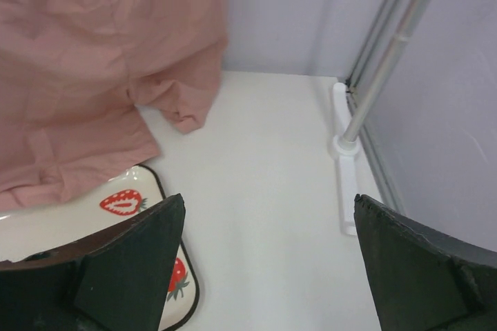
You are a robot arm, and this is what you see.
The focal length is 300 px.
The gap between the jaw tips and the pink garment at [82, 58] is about 36.5 cm.
